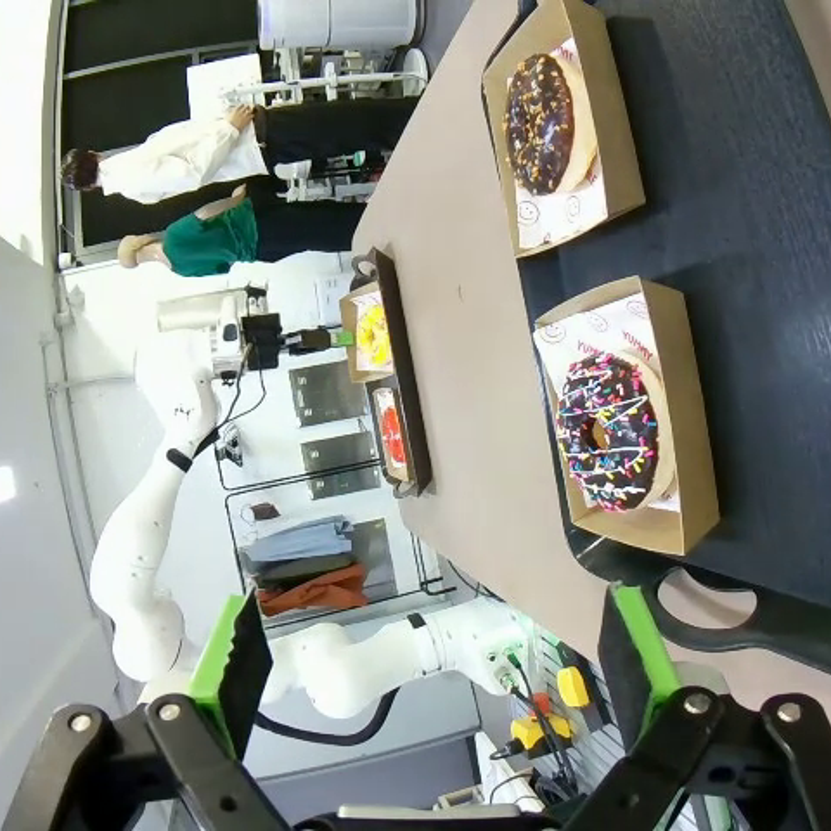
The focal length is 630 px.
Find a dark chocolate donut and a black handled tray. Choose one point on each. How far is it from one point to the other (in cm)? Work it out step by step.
Dark chocolate donut: at (608, 431), depth: about 34.0 cm
Black handled tray: at (747, 225), depth: about 25.2 cm
Difference across the image: about 10.5 cm
Depth difference = 34.0 - 25.2 = 8.8 cm
Distance = sqrt(difference across the image^2 + depth difference^2) = sqrt(10.5^2 + 8.8^2) = 13.7 cm
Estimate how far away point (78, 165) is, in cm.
225.2
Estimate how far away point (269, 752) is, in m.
4.190
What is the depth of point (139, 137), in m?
3.895
